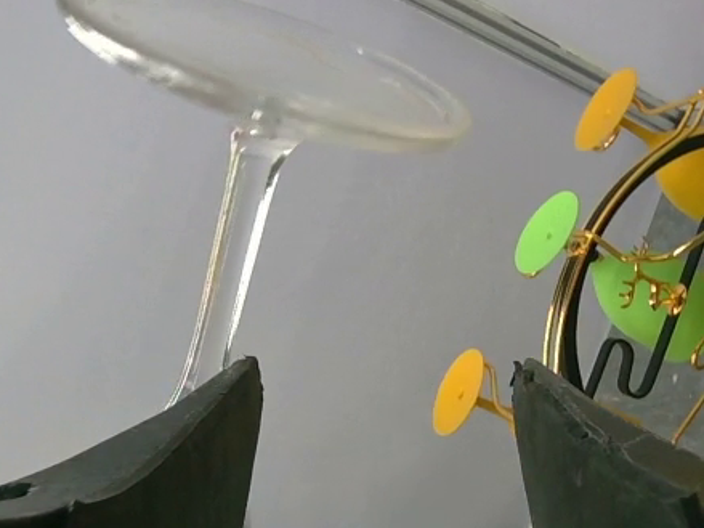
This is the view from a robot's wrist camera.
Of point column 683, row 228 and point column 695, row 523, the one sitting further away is point column 683, row 228.
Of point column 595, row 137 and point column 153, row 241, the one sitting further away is point column 153, row 241.
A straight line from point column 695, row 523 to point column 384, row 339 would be 790 mm long.
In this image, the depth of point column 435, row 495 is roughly 870 mm.
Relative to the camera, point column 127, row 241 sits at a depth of 769 mm.
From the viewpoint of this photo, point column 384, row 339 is 843 mm away.
